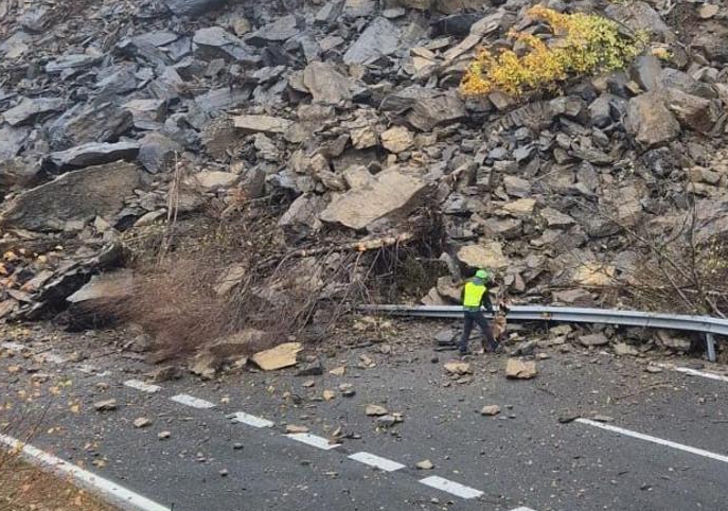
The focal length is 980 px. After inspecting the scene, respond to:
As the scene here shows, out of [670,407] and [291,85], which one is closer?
[670,407]

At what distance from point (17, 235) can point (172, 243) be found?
2479 millimetres

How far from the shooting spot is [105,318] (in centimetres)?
1352

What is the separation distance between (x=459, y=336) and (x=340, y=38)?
29.9 feet

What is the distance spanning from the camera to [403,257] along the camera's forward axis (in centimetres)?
1327

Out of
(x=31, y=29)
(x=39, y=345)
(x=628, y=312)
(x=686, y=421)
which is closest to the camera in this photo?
(x=686, y=421)

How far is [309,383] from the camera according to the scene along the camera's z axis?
35.7ft

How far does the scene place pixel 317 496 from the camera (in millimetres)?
8061

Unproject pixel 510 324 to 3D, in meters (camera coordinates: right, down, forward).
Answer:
(1.78, 0.84, 11.91)

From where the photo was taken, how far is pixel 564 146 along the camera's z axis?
1413 centimetres

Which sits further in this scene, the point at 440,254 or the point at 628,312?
the point at 440,254

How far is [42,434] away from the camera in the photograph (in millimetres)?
9938

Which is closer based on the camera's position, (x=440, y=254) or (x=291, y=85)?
(x=440, y=254)

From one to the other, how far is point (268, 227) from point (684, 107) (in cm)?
625

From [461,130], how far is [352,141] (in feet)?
5.67

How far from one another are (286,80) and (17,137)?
5.53 m

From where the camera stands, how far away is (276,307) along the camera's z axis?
40.8ft

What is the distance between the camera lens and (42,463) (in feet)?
25.8

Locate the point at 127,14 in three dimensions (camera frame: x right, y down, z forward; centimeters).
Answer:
(-546, -560, 2283)

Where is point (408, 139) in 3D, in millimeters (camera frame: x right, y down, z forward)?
(696, -1808, 15177)

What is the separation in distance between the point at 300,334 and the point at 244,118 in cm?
609

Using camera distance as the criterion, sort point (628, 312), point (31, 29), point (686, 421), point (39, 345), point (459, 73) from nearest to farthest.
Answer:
1. point (686, 421)
2. point (628, 312)
3. point (39, 345)
4. point (459, 73)
5. point (31, 29)

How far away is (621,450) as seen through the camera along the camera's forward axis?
8.45m
